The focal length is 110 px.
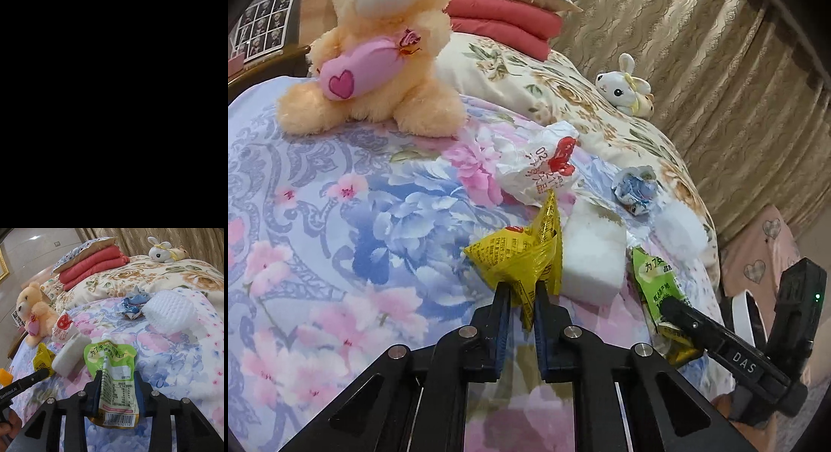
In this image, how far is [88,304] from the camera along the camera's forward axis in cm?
45.8

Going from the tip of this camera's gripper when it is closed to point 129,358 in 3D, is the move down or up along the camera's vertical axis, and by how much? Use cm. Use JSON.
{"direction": "up", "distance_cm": 2.1}

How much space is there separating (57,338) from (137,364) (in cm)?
17.8

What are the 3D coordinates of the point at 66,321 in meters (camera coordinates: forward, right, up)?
(0.211, -0.097, 0.041)

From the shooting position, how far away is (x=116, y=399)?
0.297ft

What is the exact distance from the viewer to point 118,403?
8.7 cm

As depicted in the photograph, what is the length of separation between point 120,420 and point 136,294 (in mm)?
211

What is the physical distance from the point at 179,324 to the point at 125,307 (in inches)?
4.61

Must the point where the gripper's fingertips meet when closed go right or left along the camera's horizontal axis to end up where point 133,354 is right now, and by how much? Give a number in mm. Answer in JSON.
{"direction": "right", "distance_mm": 21}

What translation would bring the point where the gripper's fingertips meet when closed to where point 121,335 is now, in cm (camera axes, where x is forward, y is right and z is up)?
(5.8, 0.8, 5.2)

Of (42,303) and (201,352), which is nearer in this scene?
(201,352)

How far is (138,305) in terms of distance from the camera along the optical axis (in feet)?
0.624

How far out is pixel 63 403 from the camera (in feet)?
0.218

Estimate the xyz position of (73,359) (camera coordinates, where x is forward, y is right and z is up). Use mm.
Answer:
(168, -65, -31)

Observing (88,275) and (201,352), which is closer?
(201,352)

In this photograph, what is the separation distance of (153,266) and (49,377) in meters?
0.588

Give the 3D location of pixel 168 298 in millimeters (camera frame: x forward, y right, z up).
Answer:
(129, 81, 61)

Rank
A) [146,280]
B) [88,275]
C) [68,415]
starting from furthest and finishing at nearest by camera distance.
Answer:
1. [88,275]
2. [146,280]
3. [68,415]

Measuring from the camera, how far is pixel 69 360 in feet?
0.538

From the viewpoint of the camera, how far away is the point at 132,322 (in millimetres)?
199

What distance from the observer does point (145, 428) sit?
2.96 inches

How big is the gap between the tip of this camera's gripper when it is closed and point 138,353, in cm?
4.3

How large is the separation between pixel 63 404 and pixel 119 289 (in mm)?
402

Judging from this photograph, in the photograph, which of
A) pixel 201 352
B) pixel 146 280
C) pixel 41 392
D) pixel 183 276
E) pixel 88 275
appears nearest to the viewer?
pixel 201 352

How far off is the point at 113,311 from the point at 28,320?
280 millimetres

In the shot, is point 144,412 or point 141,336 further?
point 141,336

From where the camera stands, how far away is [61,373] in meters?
0.159
